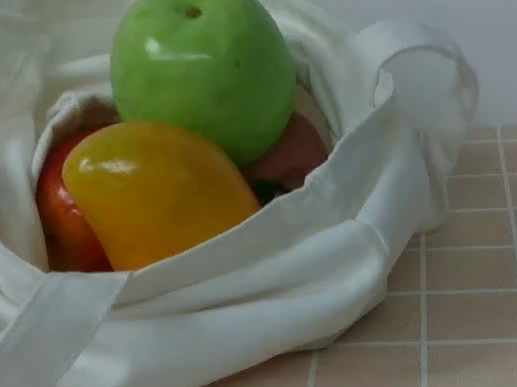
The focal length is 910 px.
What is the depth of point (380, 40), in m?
0.398
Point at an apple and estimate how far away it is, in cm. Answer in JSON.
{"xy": [200, 62], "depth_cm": 37.0}
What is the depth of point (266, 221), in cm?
33.7
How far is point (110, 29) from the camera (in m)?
0.459
